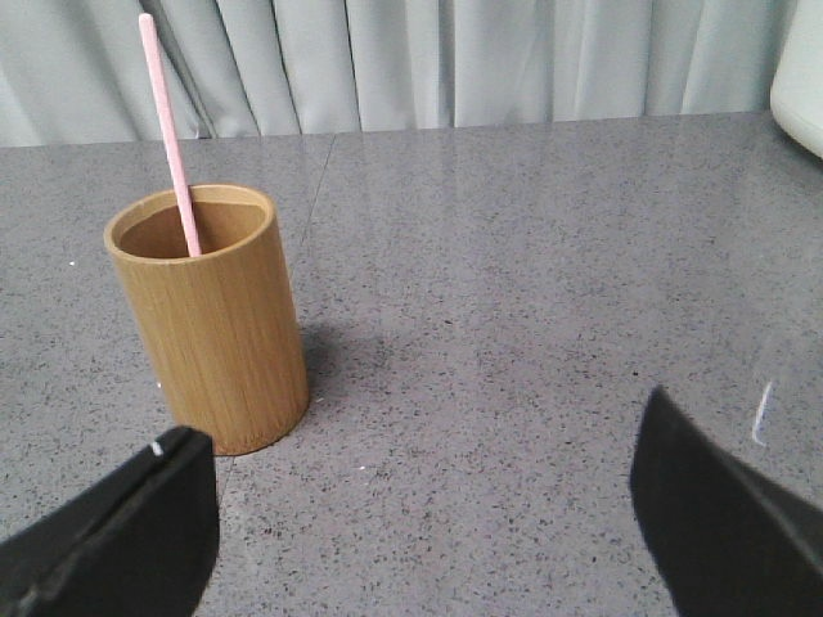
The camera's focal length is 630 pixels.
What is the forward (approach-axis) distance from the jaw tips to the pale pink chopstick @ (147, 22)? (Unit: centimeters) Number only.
25.1
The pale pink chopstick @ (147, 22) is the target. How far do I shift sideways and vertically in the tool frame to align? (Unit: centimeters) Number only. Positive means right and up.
-13.6, 8.6
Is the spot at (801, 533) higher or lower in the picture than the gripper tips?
lower
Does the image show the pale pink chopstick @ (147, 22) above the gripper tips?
yes
